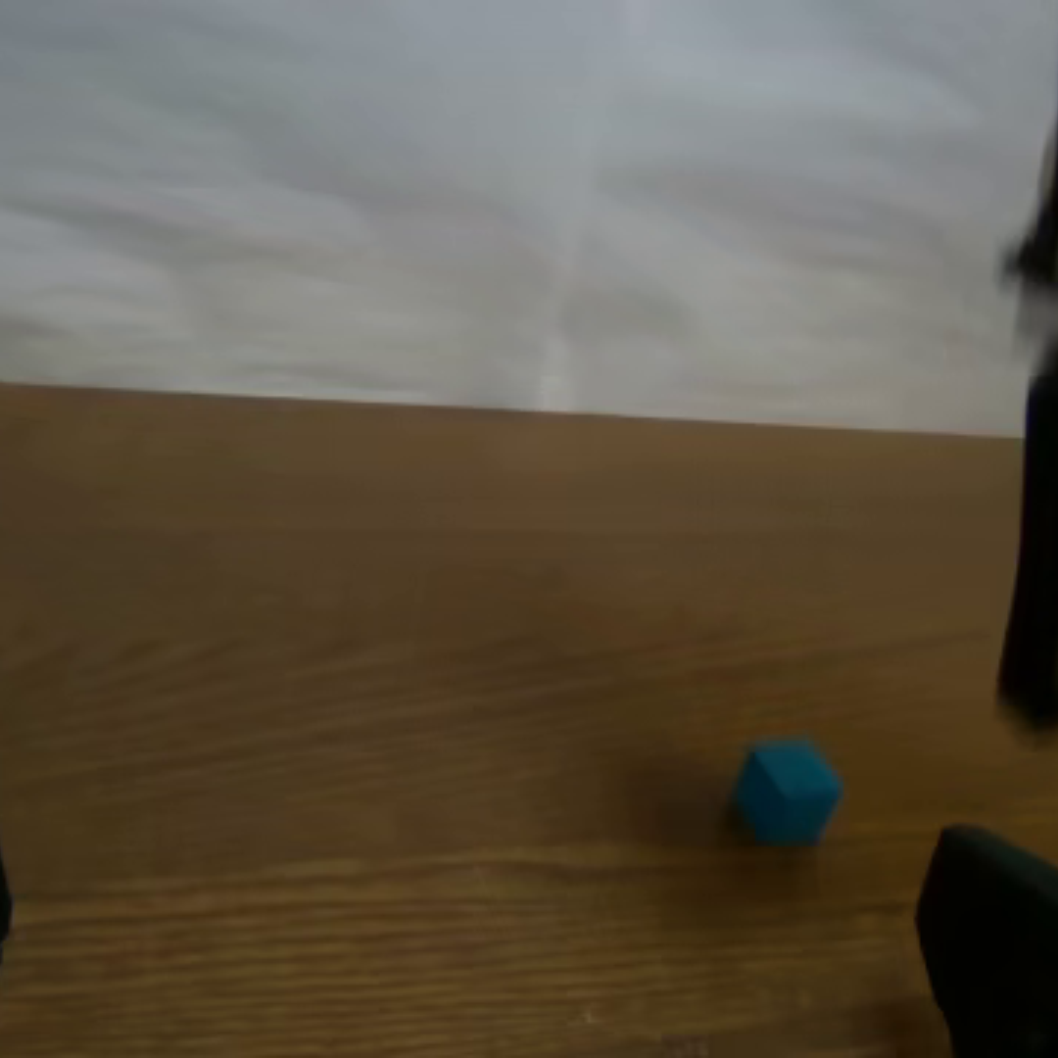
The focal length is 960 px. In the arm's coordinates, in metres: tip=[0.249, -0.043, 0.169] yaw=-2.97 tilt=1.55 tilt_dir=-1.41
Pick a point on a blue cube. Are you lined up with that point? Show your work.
Blue cube: at (789, 792)
Where the gripper would land if lowered vertically: below the image
Offset right in the image ≈ 0.138 m
Offset up in the image ≈ 0.201 m
Image right, in the arm's axes = (cos(yaw), sin(yaw)) = (cos(-2.97), sin(-2.97)) = (-0.985, -0.171)
Image up, in the arm's axes = (-sin(yaw), cos(yaw)) = (0.171, -0.985)
Move = offset right × image right + offset up × image up = 0.138 × (-0.985, -0.171) + 0.201 × (0.171, -0.985) = (-0.102, -0.222) m
Target = tip + move = (0.249, -0.043) + (-0.102, -0.222) = (0.147, -0.265) m
Distance to move = √((-0.102)² + (-0.222)²) = 0.244 m
Lined up (within 0.02 m)? 0.244 ≥ 0.02, so no
